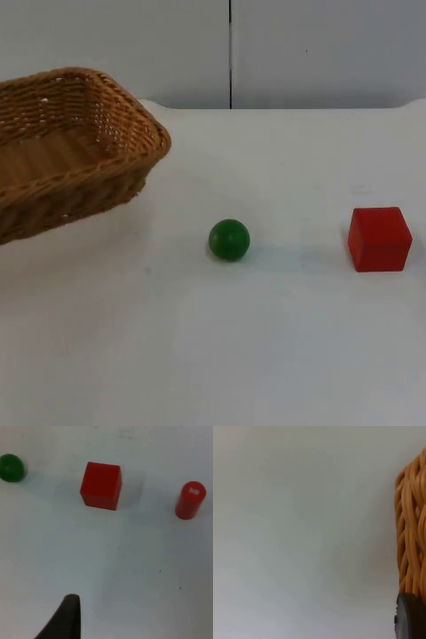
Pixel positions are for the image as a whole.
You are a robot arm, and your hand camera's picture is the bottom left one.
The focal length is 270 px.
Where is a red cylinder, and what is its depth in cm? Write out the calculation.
Position in the image: (191, 500)
Edge pixels: (179, 495), (200, 505)
Size in the image = √((200 − 179)² + (505 − 495)²) = 23 px
Real size ≈ 2.9 cm
Distance = focal length × real size / size in the image = 270 × 2.9 / 23 = 34.0 cm
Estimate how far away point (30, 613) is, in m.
0.38
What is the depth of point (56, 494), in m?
0.44
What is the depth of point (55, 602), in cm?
38.3
